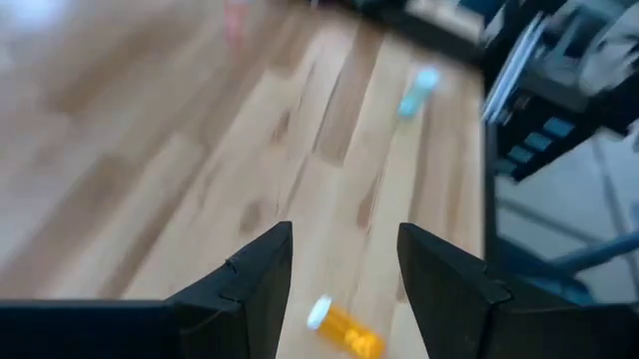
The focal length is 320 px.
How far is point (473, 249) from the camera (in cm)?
36.1
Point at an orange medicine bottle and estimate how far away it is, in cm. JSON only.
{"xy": [335, 325], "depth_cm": 26.9}
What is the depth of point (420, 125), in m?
0.441
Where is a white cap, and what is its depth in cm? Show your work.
Location: (320, 308)
Endpoints: (309, 328), (328, 296)
Size in pixels = √((328 - 309)² + (328 - 296)²) = 37 px
True size ≈ 3.1 cm
Depth = focal length × true size / size in pixels = 320 × 3.1 / 37 = 26.8 cm
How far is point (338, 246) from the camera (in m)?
0.318
